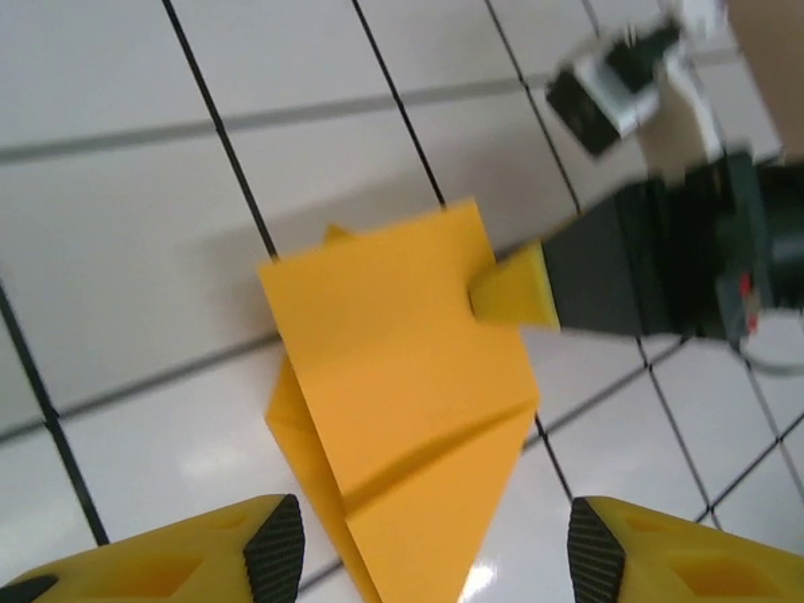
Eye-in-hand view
Input: Please check if the fingers are aligned to the orange paper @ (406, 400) within 20 mm.
(1) Yes (2) No
Output: (2)
Input: What is the projected distance from the fingertips to the orange paper along the approach direction?
(1) 117 mm (2) 224 mm
Output: (1)
